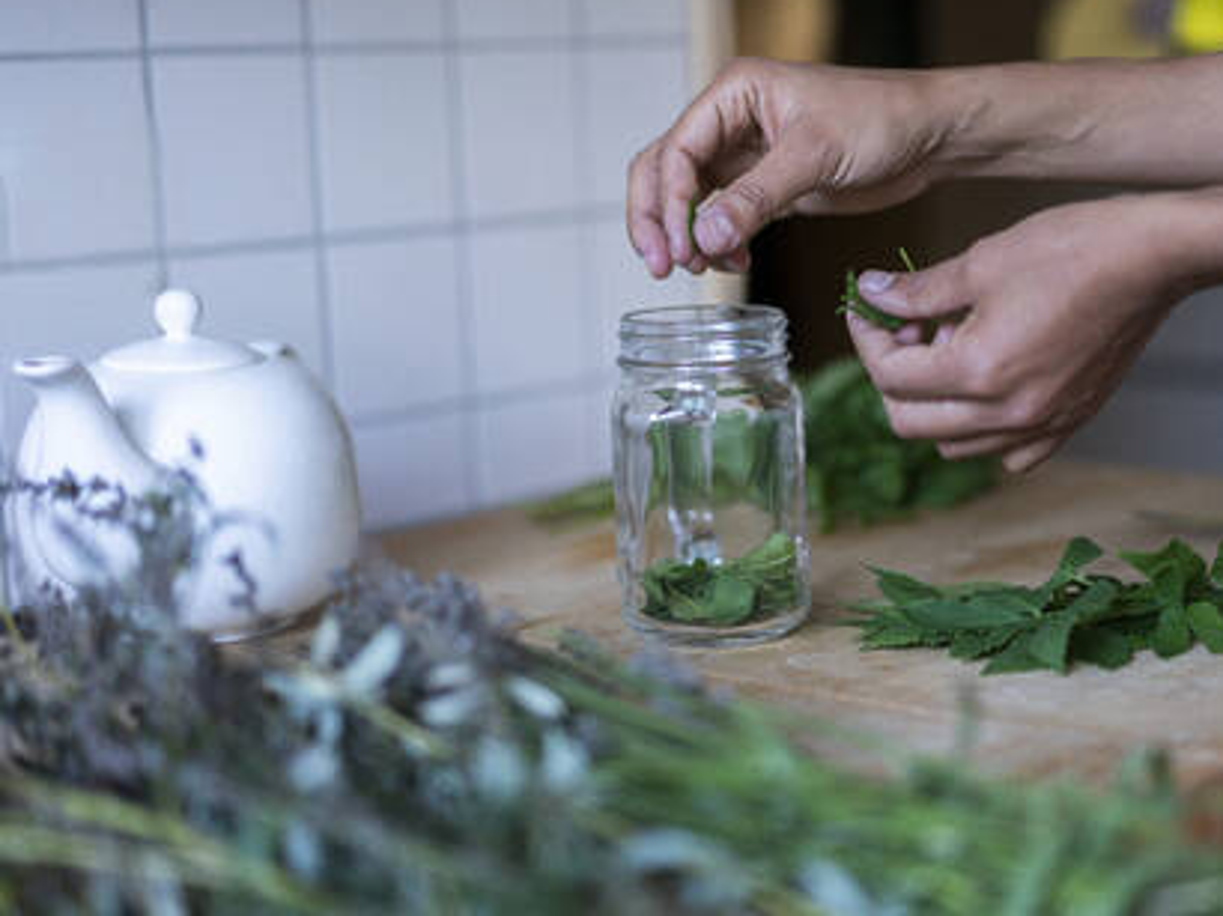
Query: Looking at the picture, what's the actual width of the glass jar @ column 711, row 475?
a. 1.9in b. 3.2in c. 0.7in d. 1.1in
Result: b. 3.2in
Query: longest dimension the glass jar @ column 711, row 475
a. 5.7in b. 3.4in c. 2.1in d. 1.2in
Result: a. 5.7in
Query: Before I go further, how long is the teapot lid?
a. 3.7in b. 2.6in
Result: b. 2.6in
